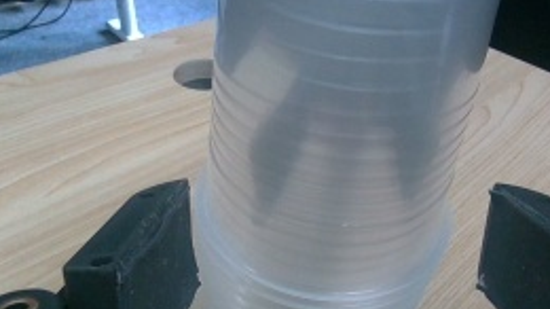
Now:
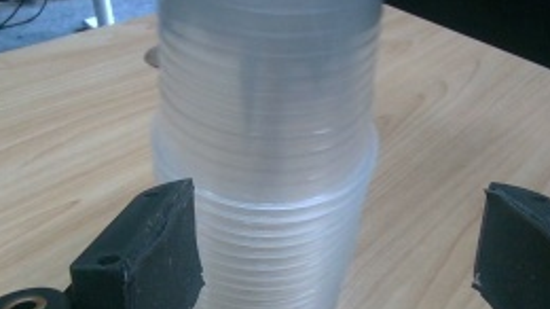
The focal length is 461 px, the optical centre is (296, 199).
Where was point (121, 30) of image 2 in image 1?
[149, 45]
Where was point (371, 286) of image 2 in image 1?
out of view
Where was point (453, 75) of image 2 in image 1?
[496, 98]
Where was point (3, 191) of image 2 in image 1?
[26, 223]
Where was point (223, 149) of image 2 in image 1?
[286, 233]
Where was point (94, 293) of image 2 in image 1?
on the gripper
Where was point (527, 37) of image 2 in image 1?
out of view
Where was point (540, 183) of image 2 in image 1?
out of view
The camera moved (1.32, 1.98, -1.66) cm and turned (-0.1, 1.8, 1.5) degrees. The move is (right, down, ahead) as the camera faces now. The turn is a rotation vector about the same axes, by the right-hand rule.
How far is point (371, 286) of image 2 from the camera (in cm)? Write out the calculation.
In image 1: out of view, so can't triangulate
Depth by eye ≈ 21.8 cm
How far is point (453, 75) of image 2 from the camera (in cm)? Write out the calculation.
In image 1: (496, 98)
Lens distortion: small
Corrected for the turn = (496, 98) rotated by (0.1, -1.8, -1.5) degrees = (476, 94)
Disparity in x = 476 - 453 = 23 px
Pixels from centre = 476 - 296 = 180 px
Depth = (focal length · move right - pixels from centre · move ahead) / disparity = (461 · 1.32 - 180 · (-1.66)) / 23 = (608.52 - (-298.8)) / 23 = 907.32 / 23 = 39.4 cm
